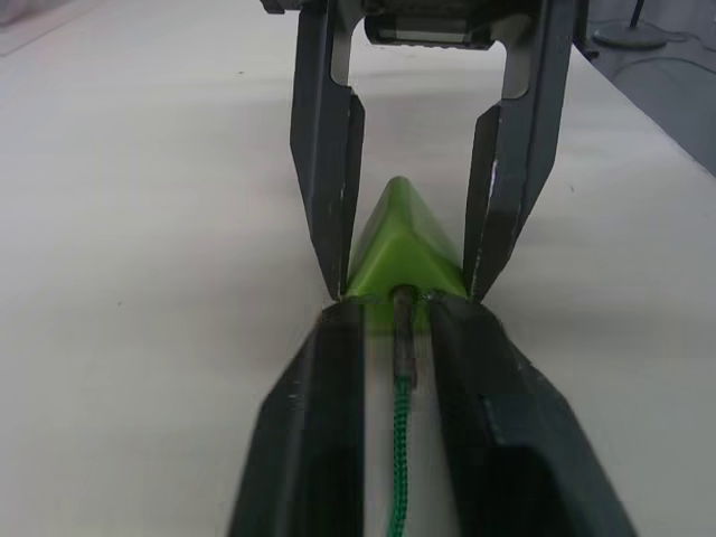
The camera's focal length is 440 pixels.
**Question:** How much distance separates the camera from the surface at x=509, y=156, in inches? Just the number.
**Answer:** 3.8

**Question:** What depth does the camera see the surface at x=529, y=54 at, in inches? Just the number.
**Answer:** 3.7

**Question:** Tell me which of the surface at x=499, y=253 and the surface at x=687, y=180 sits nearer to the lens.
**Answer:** surface at x=499, y=253

